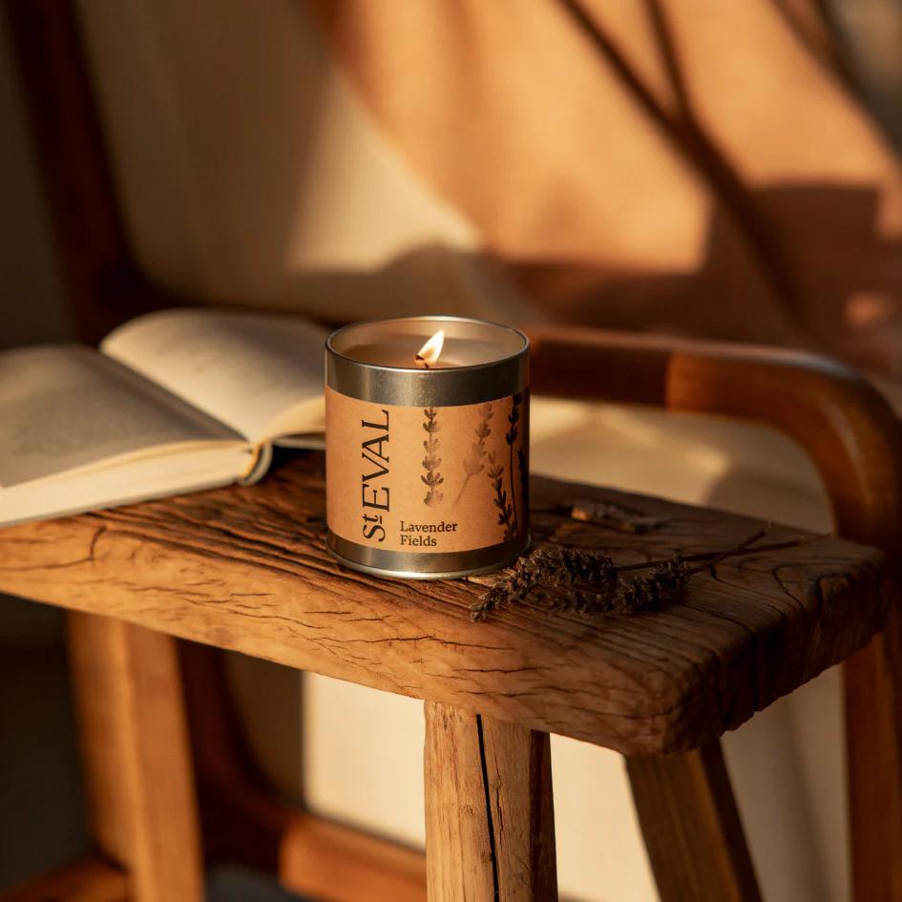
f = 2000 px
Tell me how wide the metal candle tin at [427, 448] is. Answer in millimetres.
74
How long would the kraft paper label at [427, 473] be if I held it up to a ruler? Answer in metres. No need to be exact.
0.07
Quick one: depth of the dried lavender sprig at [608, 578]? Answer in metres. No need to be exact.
0.72
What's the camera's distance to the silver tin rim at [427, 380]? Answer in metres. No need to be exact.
0.71
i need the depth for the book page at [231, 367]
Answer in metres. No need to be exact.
0.89
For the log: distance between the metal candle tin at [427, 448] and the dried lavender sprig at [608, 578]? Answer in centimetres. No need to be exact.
8
